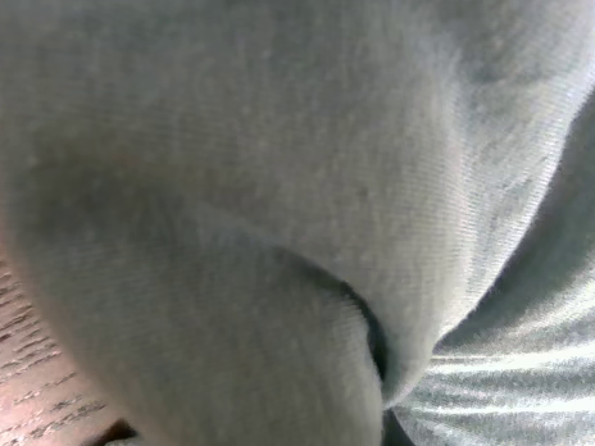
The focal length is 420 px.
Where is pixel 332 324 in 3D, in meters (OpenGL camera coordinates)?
(0.007, -0.019, -0.077)

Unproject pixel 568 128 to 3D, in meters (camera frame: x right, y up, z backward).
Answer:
(0.060, 0.021, -0.088)

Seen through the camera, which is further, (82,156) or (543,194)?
(543,194)

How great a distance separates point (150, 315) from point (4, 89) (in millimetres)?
41

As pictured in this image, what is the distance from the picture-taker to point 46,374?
8.7 centimetres

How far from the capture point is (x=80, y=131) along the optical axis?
6.6 centimetres

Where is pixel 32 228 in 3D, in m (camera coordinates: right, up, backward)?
(-0.044, -0.001, -0.072)

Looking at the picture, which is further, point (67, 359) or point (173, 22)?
point (67, 359)

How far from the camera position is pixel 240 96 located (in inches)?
2.67

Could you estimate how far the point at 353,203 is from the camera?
0.249 feet

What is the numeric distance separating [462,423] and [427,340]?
0.155 ft

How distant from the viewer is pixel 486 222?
88 millimetres

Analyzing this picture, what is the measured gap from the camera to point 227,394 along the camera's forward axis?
2.94 inches

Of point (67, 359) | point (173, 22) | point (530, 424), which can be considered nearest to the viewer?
point (173, 22)

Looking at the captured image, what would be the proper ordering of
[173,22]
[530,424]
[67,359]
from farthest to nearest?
[530,424], [67,359], [173,22]

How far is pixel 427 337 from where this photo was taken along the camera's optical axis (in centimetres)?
8.8

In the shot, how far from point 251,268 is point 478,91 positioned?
0.055m

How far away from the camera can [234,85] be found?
6.7 centimetres

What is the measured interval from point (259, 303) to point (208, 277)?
0.033 ft

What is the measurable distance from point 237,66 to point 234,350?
0.048 m

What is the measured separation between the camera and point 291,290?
77mm

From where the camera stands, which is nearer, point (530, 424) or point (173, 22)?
point (173, 22)
